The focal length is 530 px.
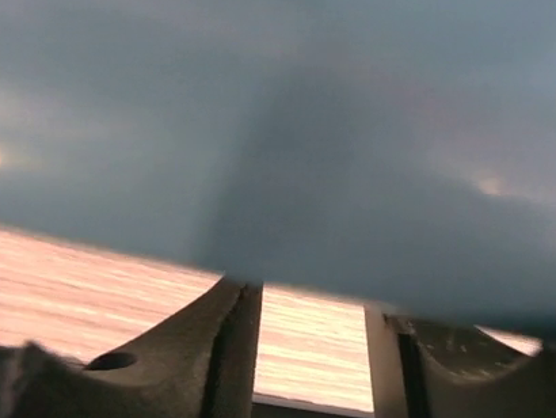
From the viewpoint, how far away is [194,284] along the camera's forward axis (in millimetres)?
177

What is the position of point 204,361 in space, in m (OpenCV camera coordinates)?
(-0.011, 0.022, 0.079)

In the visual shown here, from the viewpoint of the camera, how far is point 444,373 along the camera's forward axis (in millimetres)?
66

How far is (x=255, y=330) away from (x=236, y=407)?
0.095 feet

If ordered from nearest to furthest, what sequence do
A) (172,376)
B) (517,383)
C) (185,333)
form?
(517,383)
(172,376)
(185,333)

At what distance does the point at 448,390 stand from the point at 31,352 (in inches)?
1.46

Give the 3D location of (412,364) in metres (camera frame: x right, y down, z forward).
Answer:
(0.020, 0.023, 0.078)

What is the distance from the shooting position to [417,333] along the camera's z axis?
0.287ft

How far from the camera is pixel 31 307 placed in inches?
7.30

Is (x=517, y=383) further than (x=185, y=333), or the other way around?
(x=185, y=333)

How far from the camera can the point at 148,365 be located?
75 mm

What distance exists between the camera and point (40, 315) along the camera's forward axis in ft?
0.617

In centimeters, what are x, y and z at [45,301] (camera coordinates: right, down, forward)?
(-7.6, 3.1, 18.4)

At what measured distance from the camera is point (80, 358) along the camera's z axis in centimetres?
20.5

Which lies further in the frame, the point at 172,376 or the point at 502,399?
the point at 172,376

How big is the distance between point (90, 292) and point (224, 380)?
0.108 metres

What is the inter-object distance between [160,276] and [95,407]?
0.131 metres

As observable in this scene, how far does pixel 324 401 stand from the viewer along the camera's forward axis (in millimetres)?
226

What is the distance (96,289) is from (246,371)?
8.6 centimetres

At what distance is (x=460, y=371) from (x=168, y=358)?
41 millimetres

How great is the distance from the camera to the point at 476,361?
7.2 cm

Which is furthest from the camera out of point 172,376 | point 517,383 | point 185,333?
point 185,333
